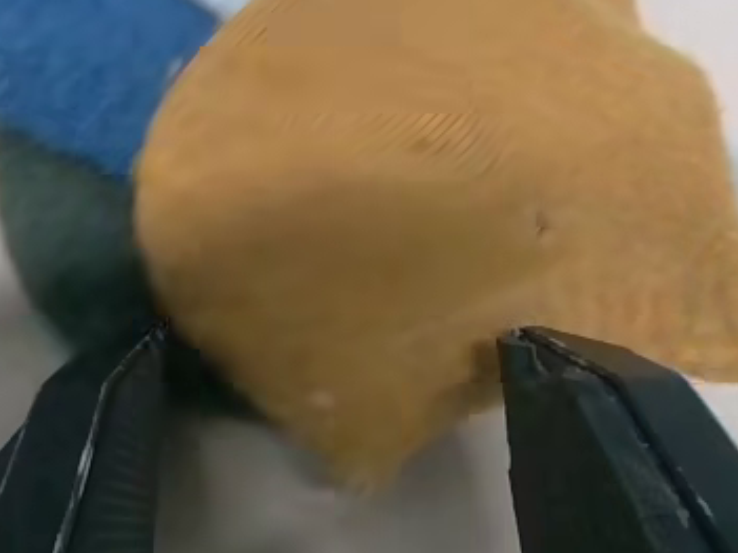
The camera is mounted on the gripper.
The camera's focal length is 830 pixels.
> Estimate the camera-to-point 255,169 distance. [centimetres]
about 10.0 cm
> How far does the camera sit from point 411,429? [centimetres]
about 10.2 cm
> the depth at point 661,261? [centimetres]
about 12.1 cm
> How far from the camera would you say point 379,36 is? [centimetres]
about 11.3 cm
